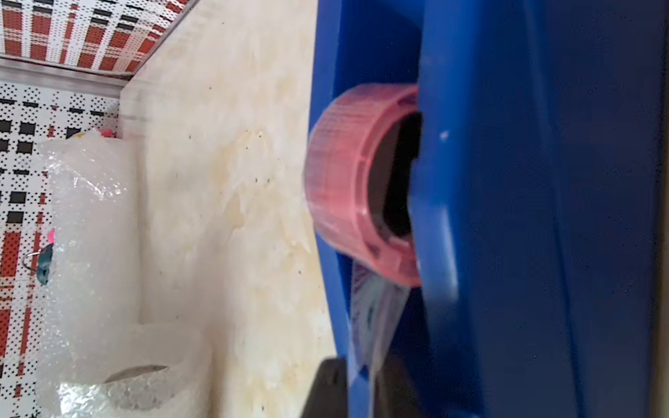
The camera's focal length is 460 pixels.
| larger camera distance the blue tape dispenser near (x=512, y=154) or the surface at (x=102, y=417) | The surface at (x=102, y=417). |
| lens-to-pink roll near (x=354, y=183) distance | 8 cm. |
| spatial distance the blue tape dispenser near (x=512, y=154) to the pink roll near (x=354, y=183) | 3 cm. |
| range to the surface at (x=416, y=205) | 8 cm. |
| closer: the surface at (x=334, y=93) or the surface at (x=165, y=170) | The surface at (x=334, y=93). |
